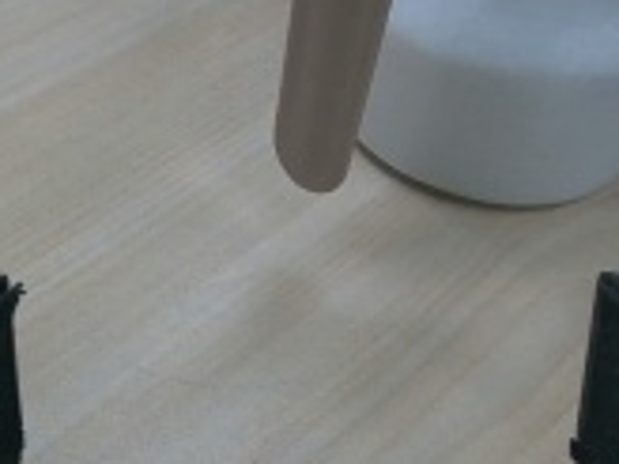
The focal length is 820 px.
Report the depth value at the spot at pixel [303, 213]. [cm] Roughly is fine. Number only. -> 19
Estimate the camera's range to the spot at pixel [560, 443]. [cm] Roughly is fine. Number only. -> 16
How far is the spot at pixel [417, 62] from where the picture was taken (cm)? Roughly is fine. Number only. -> 17
